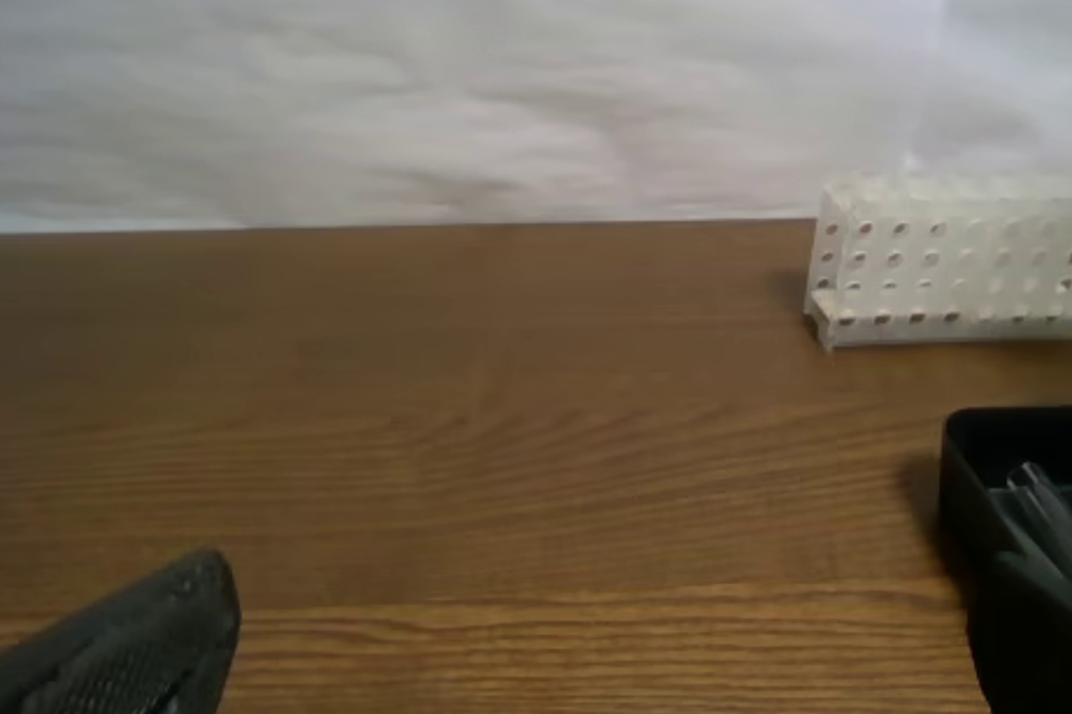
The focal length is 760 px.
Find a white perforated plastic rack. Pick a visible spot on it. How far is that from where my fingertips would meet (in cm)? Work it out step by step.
Where the fingertips would meet: pixel (599, 599), depth: about 9.6 cm
White perforated plastic rack: pixel (982, 259), depth: about 45.0 cm
Ahead = object depth - fingertip depth = 45.0 - 9.6 = 35.4 cm
Right of the fingertips: about 23.1 cm
Down from the fingertips: about -7.3 cm
Straight-line distance = sqrt(ahead^2 + right^2 + down^2) = sqrt(35.4^2 + 23.1^2 + (-7.3)^2) = 42.9 cm
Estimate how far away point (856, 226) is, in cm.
43.7
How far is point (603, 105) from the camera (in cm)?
58.6
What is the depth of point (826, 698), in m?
0.27
